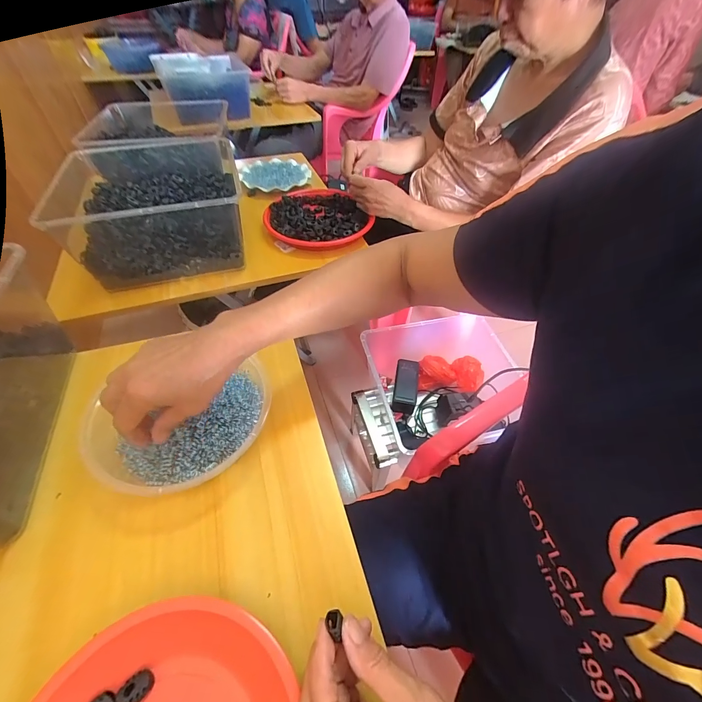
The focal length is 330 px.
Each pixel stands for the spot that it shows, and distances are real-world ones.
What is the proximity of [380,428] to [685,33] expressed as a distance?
1.68m

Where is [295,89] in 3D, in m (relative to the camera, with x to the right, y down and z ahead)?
(-0.234, -1.115, 1.404)

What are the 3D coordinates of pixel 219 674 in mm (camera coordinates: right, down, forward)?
(-101, 248, 253)

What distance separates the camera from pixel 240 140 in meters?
1.38

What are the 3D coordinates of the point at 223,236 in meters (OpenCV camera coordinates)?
(-0.249, -0.224, 0.645)

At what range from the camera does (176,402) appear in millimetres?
298

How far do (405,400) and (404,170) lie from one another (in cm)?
59.6

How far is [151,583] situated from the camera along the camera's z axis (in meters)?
0.29

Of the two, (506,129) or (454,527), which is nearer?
(454,527)

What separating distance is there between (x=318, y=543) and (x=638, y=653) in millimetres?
228

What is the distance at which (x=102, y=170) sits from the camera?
73.3 cm

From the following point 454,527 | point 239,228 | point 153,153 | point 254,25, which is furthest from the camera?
point 254,25

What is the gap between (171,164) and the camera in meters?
0.74

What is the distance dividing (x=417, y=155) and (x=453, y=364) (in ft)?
1.71

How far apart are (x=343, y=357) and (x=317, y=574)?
78.6 centimetres

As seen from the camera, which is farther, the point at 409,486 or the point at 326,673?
the point at 409,486

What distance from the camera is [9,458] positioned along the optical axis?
0.990 ft

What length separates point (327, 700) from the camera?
0.645 ft

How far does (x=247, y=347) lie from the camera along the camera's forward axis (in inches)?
12.17

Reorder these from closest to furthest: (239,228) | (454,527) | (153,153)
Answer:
(454,527) < (239,228) < (153,153)

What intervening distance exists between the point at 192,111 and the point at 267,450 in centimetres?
115.2

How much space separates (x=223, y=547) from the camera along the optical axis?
307mm

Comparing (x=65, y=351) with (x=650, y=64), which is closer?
(x=65, y=351)
